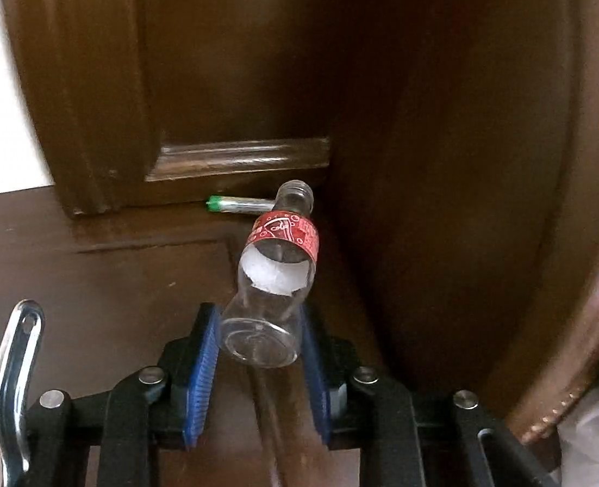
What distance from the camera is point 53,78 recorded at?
118mm

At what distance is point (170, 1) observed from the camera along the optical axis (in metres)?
0.117

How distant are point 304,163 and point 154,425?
7.24 inches

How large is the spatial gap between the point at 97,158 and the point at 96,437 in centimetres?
16.0

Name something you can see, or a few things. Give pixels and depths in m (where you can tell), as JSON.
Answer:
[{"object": "green-tipped battery", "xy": [239, 204], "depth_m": 0.217}, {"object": "small clear cola bottle", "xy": [275, 285]}, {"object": "brown wooden headboard", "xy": [261, 24], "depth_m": 0.143}]

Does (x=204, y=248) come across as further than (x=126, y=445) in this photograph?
Yes

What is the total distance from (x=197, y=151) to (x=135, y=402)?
16.4 cm

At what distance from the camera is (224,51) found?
0.149 m

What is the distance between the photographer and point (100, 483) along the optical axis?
0.130 ft

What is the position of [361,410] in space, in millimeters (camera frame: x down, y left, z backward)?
(41, -16, -74)

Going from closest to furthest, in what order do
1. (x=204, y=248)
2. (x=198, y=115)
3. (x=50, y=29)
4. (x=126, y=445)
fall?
(x=126, y=445) < (x=50, y=29) < (x=198, y=115) < (x=204, y=248)

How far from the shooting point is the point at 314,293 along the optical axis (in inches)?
7.61

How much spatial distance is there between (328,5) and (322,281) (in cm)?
15.7

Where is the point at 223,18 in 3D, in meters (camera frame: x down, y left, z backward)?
(-0.111, 0.035, -0.134)

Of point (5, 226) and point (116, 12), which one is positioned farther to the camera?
point (5, 226)

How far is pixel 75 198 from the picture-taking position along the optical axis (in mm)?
179

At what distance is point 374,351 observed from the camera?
0.176 m

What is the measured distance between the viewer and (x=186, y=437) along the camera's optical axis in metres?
0.064
